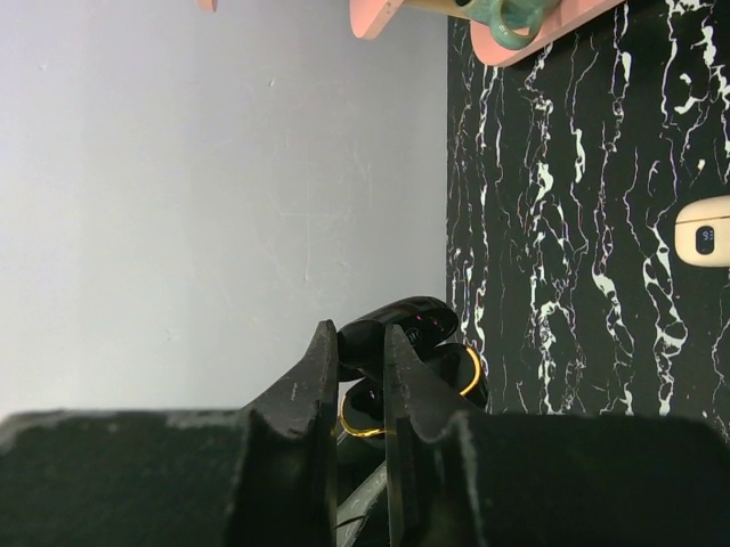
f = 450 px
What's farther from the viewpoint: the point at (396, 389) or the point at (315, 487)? point at (396, 389)
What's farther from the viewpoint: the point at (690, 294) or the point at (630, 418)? point at (690, 294)
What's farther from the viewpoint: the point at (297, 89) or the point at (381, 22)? point at (297, 89)
